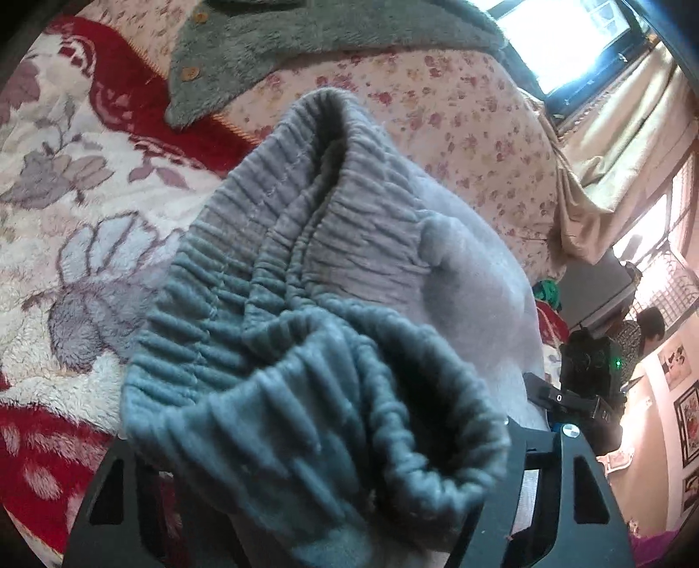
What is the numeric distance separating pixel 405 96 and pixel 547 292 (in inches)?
29.91

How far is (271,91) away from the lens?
316 mm

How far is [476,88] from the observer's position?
39.9cm

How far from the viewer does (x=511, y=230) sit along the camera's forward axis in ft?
2.119

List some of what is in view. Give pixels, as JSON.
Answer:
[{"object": "grey fleece garment", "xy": [271, 48]}, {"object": "blanket", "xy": [66, 210]}, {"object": "ribbed waistband", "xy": [280, 245]}, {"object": "pants", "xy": [332, 306]}]

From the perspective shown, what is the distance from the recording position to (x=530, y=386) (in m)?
0.161

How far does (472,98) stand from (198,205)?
1.818 feet

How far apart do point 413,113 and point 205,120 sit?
1.173 ft

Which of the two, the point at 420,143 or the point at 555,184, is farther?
the point at 555,184

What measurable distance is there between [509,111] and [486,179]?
194mm

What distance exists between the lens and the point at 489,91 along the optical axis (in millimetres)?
406

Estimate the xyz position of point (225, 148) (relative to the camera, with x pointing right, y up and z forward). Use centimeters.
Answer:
(-17.6, 20.9, 31.7)

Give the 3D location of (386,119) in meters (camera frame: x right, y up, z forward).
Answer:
(0.069, 0.308, 0.399)

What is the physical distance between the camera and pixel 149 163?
213 millimetres

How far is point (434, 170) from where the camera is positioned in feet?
1.538

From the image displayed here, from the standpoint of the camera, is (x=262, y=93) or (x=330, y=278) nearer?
(x=330, y=278)

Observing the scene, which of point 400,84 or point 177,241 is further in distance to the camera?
point 400,84

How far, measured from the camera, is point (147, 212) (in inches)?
6.74
